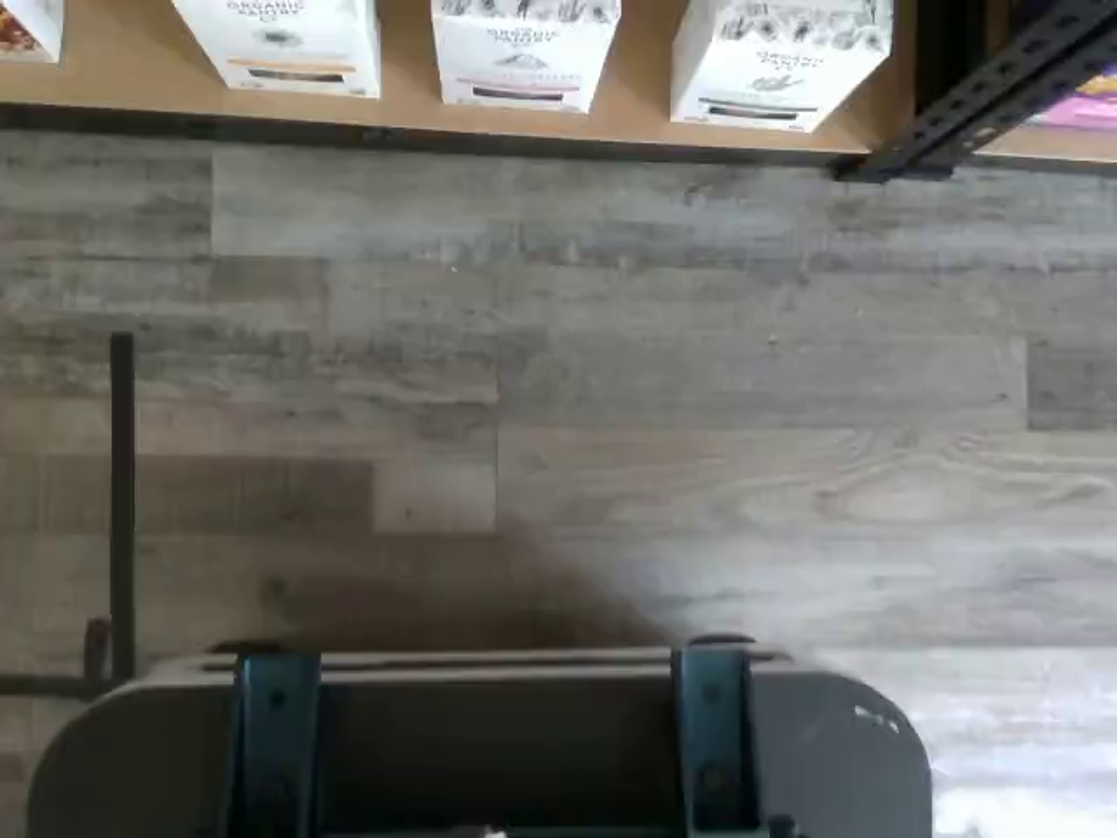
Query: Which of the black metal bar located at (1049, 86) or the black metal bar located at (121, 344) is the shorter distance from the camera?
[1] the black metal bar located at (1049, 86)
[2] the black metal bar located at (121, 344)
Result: 1
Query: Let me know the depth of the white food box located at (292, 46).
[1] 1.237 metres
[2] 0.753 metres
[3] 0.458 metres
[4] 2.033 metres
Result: 2
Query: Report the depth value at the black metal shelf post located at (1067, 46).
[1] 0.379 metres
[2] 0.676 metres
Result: 2
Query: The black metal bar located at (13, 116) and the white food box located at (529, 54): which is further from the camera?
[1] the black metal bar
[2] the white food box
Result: 1
